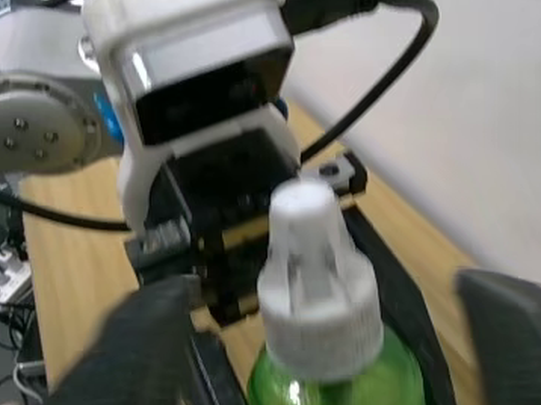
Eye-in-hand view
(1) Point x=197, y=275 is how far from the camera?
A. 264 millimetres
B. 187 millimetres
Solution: B
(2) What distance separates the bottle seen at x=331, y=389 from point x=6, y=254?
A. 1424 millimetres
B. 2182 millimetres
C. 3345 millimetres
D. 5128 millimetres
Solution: A
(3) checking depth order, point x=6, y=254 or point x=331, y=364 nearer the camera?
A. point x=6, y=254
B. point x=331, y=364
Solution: B
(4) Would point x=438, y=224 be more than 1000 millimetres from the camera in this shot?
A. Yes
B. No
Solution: B
